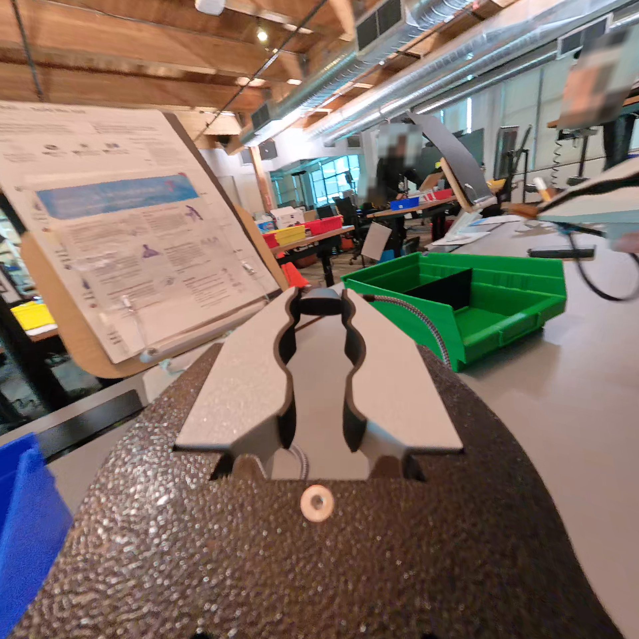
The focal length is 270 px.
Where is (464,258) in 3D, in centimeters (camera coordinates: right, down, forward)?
(27.9, -11.7, 51.6)

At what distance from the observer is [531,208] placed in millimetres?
240

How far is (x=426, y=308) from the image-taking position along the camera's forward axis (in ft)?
1.143

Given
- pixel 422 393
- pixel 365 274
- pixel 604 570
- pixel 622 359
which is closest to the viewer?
pixel 422 393

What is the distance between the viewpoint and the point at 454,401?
7.5cm

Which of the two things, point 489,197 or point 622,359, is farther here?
point 489,197

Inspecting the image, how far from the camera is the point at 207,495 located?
0.051m

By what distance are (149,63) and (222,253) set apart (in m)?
4.674

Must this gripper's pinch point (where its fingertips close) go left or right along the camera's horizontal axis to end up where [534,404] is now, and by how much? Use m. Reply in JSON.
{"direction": "right", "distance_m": 0.231}

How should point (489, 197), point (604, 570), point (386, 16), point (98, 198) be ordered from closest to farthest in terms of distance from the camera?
point (604, 570), point (98, 198), point (489, 197), point (386, 16)

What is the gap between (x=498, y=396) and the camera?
308 mm

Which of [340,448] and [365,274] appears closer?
[340,448]

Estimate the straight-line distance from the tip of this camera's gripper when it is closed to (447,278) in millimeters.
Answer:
405

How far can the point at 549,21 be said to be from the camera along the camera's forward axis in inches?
157.20

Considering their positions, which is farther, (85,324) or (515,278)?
(515,278)

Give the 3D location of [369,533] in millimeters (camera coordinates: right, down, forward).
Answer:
(9, 37, 46)

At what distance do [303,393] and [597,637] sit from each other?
1.187 feet

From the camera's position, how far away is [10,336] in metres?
0.594

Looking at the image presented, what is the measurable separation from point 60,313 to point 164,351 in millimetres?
131

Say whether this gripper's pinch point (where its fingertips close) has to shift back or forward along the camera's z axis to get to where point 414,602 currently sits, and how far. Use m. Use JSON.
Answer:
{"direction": "back", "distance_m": 0.113}

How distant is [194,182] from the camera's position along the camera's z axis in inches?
19.78

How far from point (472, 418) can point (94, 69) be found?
6.181 metres

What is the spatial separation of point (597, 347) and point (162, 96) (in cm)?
628.7

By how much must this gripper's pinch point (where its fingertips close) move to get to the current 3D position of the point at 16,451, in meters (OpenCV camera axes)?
(-0.272, 0.133, 0.088)

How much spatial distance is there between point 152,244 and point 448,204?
3.870 metres

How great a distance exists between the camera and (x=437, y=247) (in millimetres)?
1145

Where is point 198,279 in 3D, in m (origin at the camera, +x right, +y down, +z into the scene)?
(-0.201, -0.067, 0.446)
